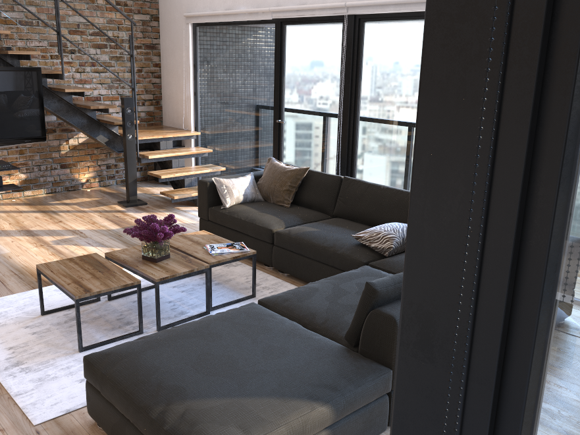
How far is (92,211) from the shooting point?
6348 millimetres

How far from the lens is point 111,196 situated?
23.1 feet

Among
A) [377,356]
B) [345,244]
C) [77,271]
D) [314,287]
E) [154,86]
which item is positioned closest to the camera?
[377,356]

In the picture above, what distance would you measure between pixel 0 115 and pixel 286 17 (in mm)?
2967

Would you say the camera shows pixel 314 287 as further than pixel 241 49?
No

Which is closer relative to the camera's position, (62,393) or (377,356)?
(377,356)

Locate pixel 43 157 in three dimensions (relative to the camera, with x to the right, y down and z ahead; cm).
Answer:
(-294, -72, 697)

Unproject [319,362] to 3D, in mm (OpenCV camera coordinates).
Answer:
(131, 641, 2572)

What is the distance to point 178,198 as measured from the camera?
637 centimetres

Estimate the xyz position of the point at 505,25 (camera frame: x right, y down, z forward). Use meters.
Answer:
(0.18, -0.16, 0.50)

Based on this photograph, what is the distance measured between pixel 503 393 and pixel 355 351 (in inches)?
85.0

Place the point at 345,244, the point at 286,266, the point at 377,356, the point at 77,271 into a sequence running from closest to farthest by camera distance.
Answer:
the point at 377,356 < the point at 77,271 < the point at 345,244 < the point at 286,266

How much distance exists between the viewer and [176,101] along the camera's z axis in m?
7.62

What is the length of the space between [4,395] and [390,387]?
1.91 metres

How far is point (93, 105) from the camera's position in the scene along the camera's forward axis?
251 inches

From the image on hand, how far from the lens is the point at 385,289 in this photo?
8.72 feet

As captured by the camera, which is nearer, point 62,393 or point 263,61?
point 62,393

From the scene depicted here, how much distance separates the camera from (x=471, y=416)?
0.68 m

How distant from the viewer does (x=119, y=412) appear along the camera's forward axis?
95.8 inches

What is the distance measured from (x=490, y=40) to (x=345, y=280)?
10.1ft

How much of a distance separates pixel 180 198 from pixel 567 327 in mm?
5971

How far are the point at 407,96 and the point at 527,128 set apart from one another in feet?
15.2

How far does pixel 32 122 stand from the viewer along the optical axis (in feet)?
19.3
